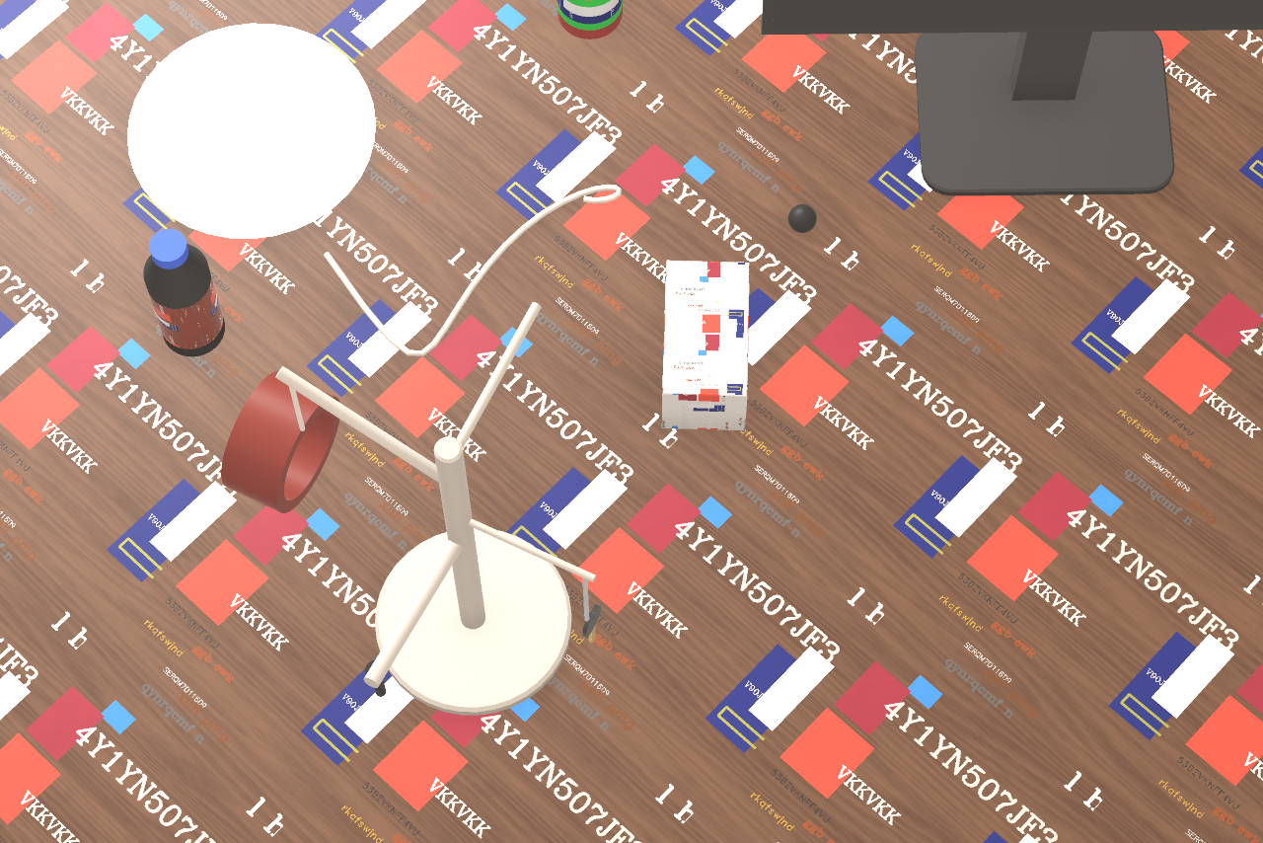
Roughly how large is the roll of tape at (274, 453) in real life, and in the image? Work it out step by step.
True size ≈ 8.7 cm
Edge pixels: (252, 498), (303, 396)
Apparent size = √((303 - 252)² + (498 - 396)²) = 114 px
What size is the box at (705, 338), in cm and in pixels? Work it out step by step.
True size ≈ 13.9 cm
Edge pixels: (703, 428), (708, 261)
Apparent size = √((708 - 703)² + (428 - 261)²) = 167 px
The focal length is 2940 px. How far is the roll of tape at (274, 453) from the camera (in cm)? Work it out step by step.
Depth = focal length × true size / apparent size = 2940 × 8.7 / 114 = 224.4 cm
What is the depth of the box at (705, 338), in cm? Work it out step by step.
Depth = focal length × true size / apparent size = 2940 × 13.9 / 167 = 244.7 cm
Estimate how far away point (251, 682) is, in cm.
236.9
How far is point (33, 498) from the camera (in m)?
2.44
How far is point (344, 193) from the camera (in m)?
2.54
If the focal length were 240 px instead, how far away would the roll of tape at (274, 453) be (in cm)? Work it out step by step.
Depth = focal length × true size / apparent size = 240 × 8.7 / 114 = 18.3 cm
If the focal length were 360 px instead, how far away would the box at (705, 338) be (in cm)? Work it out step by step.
Depth = focal length × true size / apparent size = 360 × 13.9 / 167 = 30.0 cm
